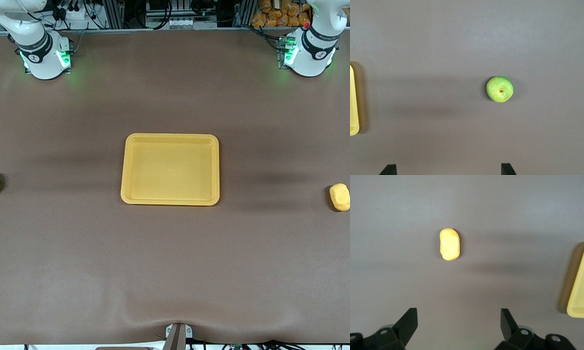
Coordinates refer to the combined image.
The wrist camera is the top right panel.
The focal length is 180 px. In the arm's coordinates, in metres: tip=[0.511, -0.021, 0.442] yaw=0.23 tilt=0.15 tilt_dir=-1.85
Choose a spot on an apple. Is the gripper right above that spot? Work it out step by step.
Apple: pixel (499, 89)
Where the gripper would land: (466, 87)
Offset right in the image ≈ 0.102 m
Offset up in the image ≈ 0.005 m
Image right, in the arm's axes = (cos(yaw), sin(yaw)) = (cos(0.23), sin(0.23)) = (0.974, 0.228)
Image up, in the arm's axes = (-sin(yaw), cos(yaw)) = (-0.228, 0.974)
Move = offset right · image right + offset up · image up = 0.102 · (0.974, 0.228) + 0.005 · (-0.228, 0.974) = (0.098, 0.028) m
Goal = tip + move = (0.511, -0.021) + (0.098, 0.028) = (0.609, 0.007) m
Distance to move = √(0.098² + 0.028²) = 0.102 m
Lined up (within 0.02 m)? 0.102 ≥ 0.02, so no
